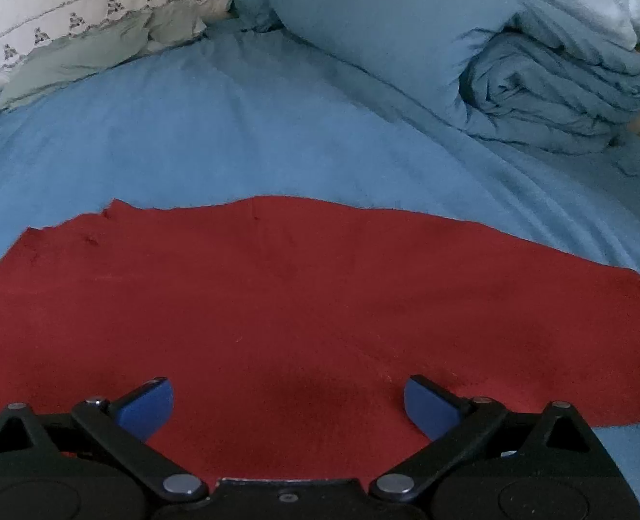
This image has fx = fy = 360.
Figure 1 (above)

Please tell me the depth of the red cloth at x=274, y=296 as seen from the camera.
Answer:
Approximately 191 millimetres.
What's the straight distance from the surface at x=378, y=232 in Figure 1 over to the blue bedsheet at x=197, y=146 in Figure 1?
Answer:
It's about 218 millimetres.
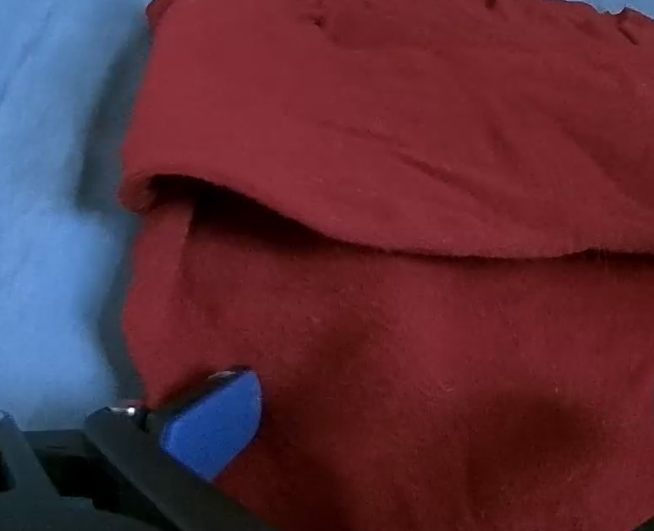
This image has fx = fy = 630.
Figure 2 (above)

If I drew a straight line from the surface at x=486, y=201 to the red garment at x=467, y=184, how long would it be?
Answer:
It comes to 8 millimetres.
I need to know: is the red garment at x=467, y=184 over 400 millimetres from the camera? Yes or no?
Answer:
no
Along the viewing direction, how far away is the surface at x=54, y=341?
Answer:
143 millimetres from the camera.
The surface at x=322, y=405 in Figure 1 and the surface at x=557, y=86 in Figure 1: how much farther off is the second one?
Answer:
171 millimetres.
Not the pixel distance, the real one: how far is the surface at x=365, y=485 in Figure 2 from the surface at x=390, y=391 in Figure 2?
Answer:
They're about 25 millimetres apart.
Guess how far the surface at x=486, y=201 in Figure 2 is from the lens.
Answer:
The depth is 192 millimetres.
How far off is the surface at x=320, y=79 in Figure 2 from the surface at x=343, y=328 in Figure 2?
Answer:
99 millimetres or so.
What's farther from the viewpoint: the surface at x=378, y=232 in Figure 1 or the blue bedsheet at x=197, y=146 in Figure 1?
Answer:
The blue bedsheet at x=197, y=146 in Figure 1 is the more distant one.
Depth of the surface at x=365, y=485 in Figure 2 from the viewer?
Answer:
Looks like 130 millimetres.
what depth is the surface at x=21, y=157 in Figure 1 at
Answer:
391 millimetres, roughly.
